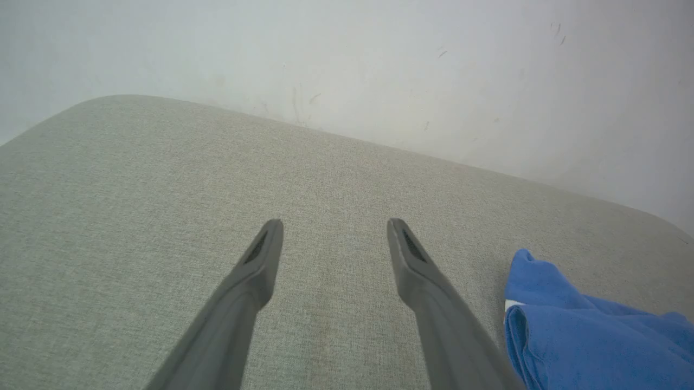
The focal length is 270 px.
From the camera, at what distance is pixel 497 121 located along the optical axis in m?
0.521

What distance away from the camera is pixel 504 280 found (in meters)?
0.241

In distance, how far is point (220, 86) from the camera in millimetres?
518

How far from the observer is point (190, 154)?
294 millimetres

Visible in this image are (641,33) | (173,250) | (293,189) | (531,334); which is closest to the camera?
(531,334)

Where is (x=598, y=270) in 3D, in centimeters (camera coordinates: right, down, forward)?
(27.7, 9.2, 28.4)

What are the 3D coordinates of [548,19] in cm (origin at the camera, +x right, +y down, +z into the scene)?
(31.6, -26.3, 40.5)

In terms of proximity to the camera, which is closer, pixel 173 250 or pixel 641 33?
pixel 173 250

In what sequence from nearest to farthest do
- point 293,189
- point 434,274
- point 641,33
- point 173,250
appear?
point 434,274 < point 173,250 < point 293,189 < point 641,33

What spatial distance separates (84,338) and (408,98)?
0.516 m

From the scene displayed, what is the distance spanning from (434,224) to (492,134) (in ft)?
1.190

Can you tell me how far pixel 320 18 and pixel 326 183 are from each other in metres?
0.301

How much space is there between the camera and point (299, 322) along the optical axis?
0.180 metres

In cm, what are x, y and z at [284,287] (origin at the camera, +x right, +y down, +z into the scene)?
(-4.5, 7.3, 19.5)

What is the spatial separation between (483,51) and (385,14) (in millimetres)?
175

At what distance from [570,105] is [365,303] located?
55.4 centimetres

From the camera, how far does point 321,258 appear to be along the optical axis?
219mm

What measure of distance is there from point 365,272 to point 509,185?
29.7cm

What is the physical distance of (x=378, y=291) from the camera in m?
0.208

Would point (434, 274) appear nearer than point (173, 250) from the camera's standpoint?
Yes

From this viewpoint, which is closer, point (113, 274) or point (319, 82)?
point (113, 274)

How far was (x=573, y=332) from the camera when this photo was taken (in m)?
0.166

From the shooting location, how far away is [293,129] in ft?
1.315
